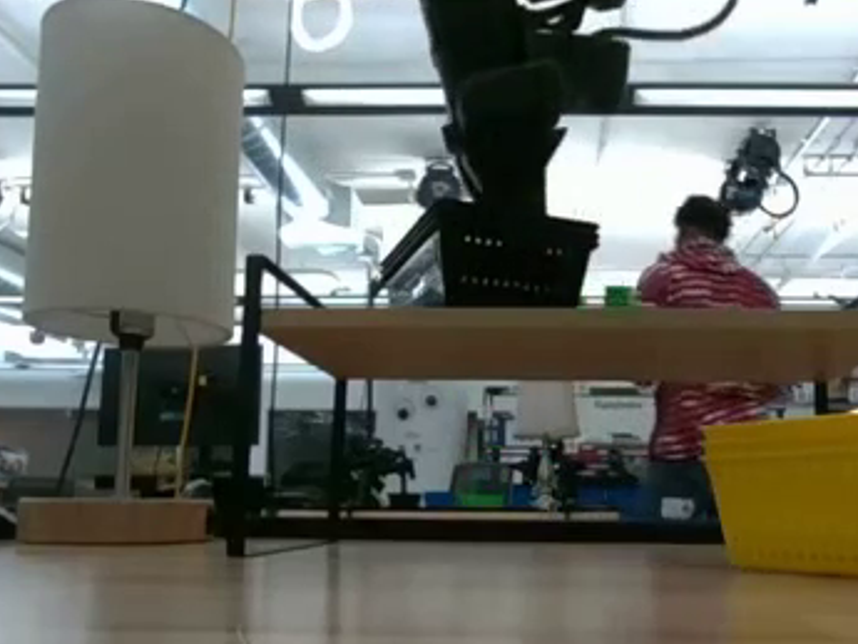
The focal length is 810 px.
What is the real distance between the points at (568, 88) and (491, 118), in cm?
4.2
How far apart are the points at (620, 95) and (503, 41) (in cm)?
7.5
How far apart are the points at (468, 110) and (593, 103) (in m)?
0.137
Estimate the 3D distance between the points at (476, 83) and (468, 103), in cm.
1.0
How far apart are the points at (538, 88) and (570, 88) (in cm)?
1.6
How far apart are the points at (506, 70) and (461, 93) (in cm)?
2.5
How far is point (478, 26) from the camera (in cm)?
46.1
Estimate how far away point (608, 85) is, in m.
0.477
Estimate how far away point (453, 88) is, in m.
0.475
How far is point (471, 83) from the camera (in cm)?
40.2
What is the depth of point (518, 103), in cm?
40.5
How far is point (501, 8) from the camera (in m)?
0.464
